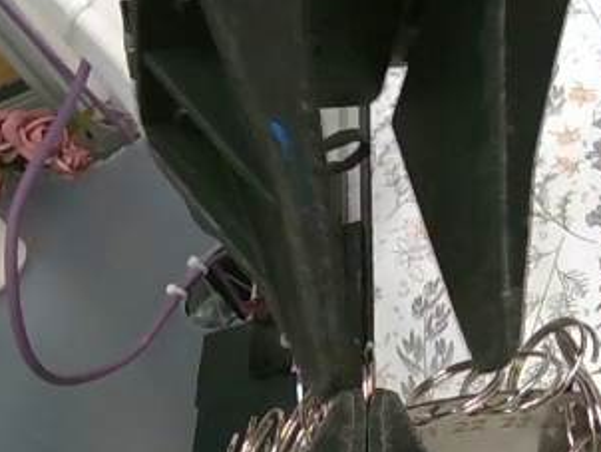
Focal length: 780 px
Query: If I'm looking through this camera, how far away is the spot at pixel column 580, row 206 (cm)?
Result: 49.7
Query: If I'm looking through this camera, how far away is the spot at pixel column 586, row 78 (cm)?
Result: 58.3
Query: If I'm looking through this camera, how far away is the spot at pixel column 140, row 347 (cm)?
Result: 59.1
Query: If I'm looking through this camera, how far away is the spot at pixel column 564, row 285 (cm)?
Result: 46.0
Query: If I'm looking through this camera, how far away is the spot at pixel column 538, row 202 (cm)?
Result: 51.7
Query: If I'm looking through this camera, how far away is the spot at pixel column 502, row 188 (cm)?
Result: 14.7
